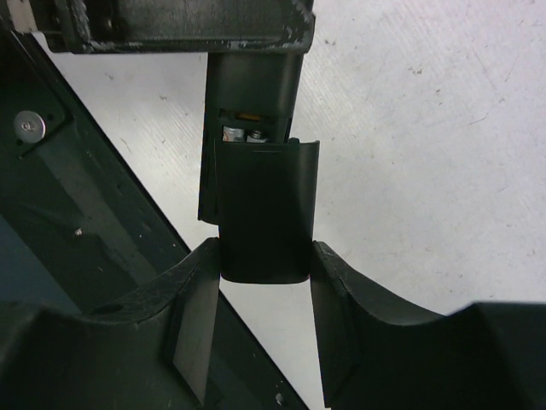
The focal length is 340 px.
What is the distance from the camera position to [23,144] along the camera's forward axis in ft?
1.03

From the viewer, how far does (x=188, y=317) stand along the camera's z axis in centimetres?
8.8

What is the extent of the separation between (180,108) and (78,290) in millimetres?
216

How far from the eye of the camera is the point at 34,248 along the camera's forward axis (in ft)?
1.11

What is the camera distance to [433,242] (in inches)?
12.63

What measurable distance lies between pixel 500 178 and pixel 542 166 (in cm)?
3.8

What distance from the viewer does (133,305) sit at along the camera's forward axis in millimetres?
75

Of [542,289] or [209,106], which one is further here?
[542,289]

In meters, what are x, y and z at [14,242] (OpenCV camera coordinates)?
(-0.261, 0.039, 0.338)

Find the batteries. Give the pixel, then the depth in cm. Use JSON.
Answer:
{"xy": [243, 133], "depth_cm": 15.1}

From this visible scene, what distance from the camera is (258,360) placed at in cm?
35.3

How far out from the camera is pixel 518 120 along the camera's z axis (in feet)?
0.97

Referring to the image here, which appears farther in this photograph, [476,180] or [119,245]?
[119,245]

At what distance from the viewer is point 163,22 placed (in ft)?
0.40

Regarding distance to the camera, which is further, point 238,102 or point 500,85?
point 500,85

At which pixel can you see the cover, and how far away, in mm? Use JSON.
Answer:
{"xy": [265, 214], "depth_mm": 131}

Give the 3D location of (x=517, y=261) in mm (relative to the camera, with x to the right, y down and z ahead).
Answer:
(238, 56, 321)

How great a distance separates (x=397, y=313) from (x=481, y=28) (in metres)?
0.32

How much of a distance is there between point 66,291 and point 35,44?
0.24 meters
